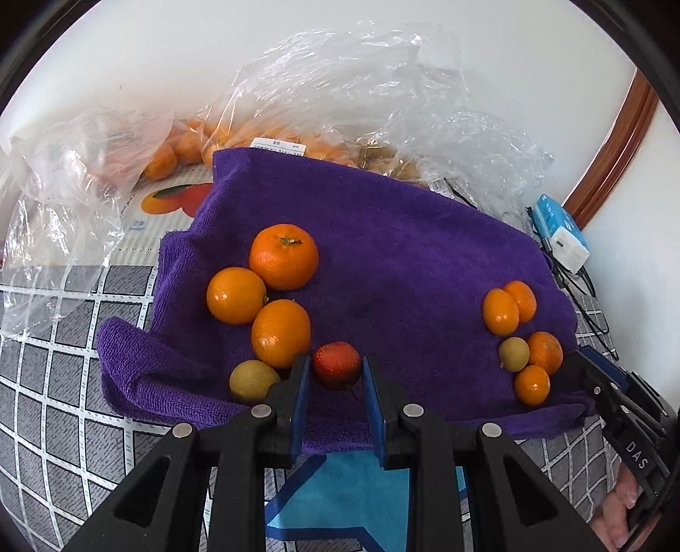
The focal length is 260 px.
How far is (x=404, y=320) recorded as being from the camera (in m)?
0.174

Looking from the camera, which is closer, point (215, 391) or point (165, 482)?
point (165, 482)

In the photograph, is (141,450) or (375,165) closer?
(141,450)

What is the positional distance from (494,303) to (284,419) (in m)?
0.181

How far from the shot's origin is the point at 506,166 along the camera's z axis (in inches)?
10.56

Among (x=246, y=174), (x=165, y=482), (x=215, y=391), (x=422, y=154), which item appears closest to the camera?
(x=165, y=482)

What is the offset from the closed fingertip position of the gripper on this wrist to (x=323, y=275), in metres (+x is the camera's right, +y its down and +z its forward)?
(-0.008, -0.048, 0.048)

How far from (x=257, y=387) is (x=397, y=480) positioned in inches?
3.76

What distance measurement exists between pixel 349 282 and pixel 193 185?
0.180m

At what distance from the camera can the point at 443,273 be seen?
211 mm

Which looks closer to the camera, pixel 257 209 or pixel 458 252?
pixel 257 209

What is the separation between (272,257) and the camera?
5.53 inches

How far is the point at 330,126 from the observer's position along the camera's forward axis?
0.238 m

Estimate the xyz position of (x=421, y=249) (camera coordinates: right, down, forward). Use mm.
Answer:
(77, -41, 222)

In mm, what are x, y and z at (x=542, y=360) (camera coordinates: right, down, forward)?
(171, 54, 160)

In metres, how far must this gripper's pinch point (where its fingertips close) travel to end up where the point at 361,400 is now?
0.029

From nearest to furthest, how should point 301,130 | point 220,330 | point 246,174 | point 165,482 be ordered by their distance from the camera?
1. point 165,482
2. point 220,330
3. point 246,174
4. point 301,130

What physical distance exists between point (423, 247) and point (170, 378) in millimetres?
215

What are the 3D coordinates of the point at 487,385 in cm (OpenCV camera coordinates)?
(11.3, 6.7, 16.1)

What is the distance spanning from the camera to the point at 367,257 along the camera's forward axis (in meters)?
0.198

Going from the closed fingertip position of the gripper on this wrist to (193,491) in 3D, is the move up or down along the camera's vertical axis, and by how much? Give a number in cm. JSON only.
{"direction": "down", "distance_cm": 1.7}

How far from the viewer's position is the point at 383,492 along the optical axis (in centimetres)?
11.4

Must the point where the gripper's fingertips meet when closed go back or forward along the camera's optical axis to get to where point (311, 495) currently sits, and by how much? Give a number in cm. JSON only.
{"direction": "back", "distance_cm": 2.5}

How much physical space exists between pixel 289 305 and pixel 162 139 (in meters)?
0.198

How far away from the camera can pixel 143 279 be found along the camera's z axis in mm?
140

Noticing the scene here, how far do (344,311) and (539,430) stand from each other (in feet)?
0.555

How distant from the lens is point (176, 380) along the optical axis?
0.311 ft
